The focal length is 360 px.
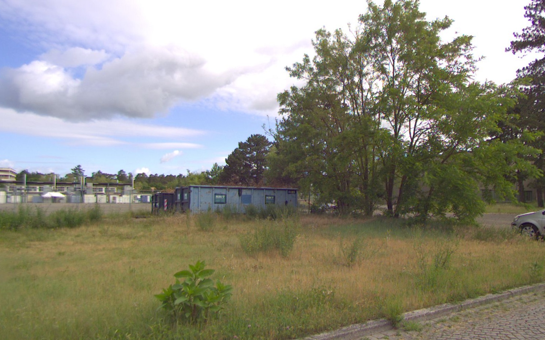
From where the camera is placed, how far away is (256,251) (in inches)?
341

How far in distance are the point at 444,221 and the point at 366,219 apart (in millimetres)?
2953

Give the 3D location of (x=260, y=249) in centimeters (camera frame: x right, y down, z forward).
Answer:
(-29, 191, 887)

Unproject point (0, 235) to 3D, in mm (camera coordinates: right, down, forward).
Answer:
(-8699, 2039, 11982)

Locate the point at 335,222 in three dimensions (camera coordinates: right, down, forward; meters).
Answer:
(2.53, 2.04, 14.19)

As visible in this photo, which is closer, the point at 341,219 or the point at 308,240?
the point at 308,240

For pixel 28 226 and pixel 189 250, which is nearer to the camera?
pixel 189 250

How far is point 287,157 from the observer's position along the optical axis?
58.3 feet

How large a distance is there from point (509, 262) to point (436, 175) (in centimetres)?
548

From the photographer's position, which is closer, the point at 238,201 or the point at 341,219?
the point at 341,219

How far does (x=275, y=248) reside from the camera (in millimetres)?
8997

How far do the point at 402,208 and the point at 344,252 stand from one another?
23.6 ft

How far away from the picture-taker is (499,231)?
11563 millimetres

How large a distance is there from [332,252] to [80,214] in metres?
10.8

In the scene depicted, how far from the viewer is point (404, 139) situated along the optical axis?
15.8m

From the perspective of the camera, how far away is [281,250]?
8611mm

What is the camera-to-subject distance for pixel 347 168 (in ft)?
58.2

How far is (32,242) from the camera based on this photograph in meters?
11.2

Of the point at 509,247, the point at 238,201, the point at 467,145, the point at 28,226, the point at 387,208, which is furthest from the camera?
the point at 238,201

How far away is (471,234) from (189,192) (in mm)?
12664

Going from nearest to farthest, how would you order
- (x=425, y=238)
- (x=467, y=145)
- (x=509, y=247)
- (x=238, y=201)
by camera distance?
(x=509, y=247)
(x=425, y=238)
(x=467, y=145)
(x=238, y=201)

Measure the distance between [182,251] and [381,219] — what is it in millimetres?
8087

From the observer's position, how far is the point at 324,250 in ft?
30.1
